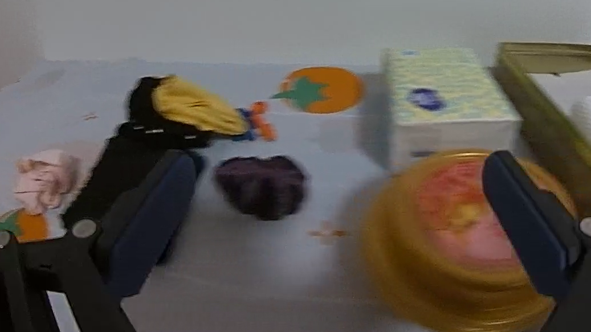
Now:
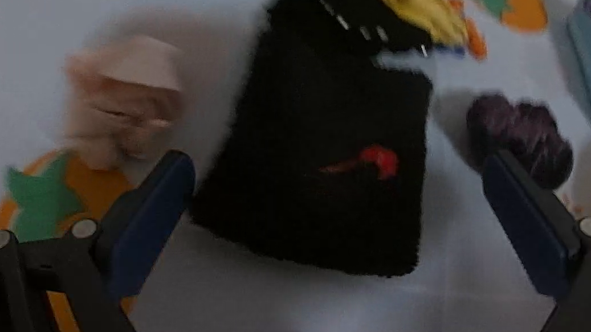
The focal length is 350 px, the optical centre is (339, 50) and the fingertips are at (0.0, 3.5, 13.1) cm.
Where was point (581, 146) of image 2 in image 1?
[357, 183]
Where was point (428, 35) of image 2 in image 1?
[198, 128]
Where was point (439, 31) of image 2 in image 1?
[209, 125]
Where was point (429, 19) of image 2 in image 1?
[195, 118]
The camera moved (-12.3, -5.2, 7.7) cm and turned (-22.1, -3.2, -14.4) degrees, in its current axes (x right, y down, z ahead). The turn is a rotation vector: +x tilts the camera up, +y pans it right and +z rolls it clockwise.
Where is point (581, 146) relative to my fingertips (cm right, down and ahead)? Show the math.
In image 1: (357, 183)
Lens distortion: too large to triangulate
Estimated depth ≈ 15.9 cm
Right of the camera ≈ 13.8 cm
Down from the camera ≈ 5.5 cm
From the fingertips = (right, down, depth) − fingertips = (13.8, 5.5, 15.9) − (0.0, 3.5, 13.1) = (13.8, 2.0, 2.8) cm
Between the fingers? no
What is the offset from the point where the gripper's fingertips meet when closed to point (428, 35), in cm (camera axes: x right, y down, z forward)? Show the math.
In image 1: (198, 128)
Lens distortion: too large to triangulate
Estimated depth ≈ 14.1 cm
Right of the camera = (x − centre x) × depth / focal length = (428 − 339) × 14.1 / 350 = 3.6 cm
Down from the camera = (y − centre y) × depth / focal length = (35 − 50) × 14.1 / 350 = -0.6 cm
From the fingertips = (right, down, depth) − fingertips = (3.6, -0.6, 14.1) − (0.0, 3.5, 13.1) = (3.6, -4.1, 1.0) cm
Between the fingers? no
